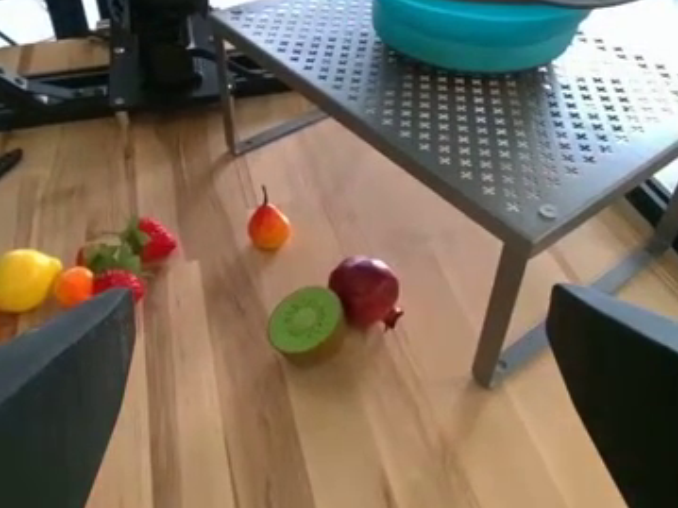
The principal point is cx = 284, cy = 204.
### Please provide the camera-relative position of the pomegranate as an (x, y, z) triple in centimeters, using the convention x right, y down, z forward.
[4.6, 5.5, 40.1]

